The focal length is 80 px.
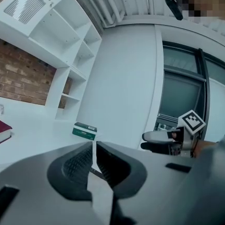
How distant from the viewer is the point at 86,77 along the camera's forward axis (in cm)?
79.6

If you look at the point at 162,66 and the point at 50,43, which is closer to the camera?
the point at 50,43

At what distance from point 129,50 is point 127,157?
1352 millimetres

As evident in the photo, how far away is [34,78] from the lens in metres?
0.46

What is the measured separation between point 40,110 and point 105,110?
29.88 inches

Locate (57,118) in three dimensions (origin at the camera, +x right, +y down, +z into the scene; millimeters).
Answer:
(-525, 63, 641)

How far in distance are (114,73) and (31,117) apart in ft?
3.53

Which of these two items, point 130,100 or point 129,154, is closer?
point 129,154

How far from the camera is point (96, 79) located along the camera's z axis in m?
1.10

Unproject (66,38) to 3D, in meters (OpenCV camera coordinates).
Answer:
(-0.416, -0.740, 0.489)

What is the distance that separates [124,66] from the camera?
100.2cm

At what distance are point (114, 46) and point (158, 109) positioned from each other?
114.8 centimetres

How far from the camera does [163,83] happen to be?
1141mm

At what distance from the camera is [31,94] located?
476 millimetres

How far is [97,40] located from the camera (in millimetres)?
793

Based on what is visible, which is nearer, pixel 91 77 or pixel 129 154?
pixel 129 154

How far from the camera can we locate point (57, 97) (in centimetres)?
54.7
